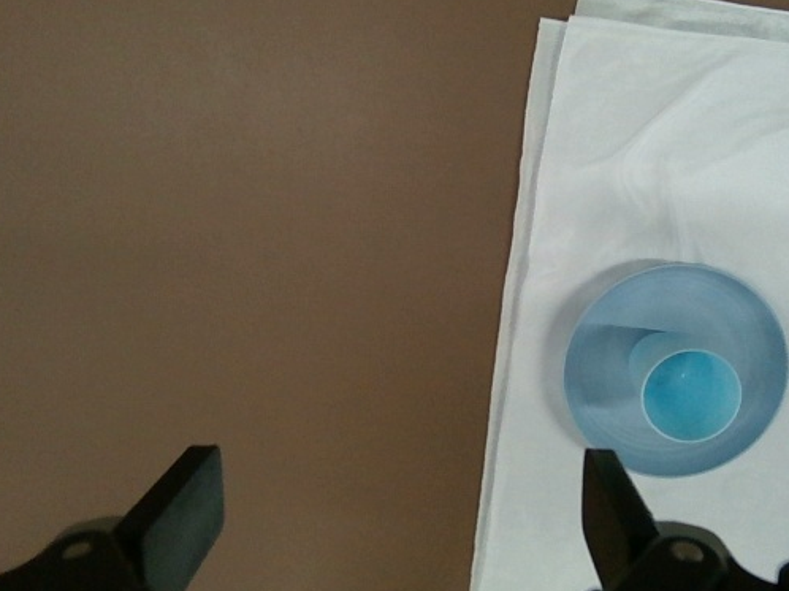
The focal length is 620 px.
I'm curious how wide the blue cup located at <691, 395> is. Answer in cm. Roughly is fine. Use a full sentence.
The width across the blue cup located at <691, 395> works out to 8 cm.
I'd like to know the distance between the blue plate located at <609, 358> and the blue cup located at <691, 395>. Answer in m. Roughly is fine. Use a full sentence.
Taking depth into account, the blue plate located at <609, 358> and the blue cup located at <691, 395> are 0.07 m apart.
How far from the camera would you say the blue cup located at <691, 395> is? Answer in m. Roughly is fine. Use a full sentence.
Measured from the camera, the blue cup located at <691, 395> is 0.52 m away.
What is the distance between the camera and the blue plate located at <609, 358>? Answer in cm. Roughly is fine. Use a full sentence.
From the viewpoint of this photo, the blue plate located at <609, 358> is 56 cm away.
